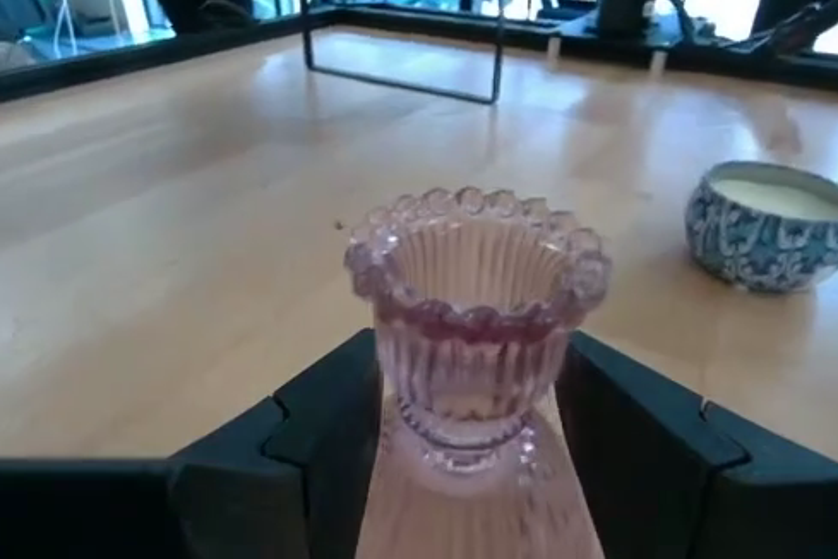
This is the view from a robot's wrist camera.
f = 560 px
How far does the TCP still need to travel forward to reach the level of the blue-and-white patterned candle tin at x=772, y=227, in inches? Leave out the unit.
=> 4.0
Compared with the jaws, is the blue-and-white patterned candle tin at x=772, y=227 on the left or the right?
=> right
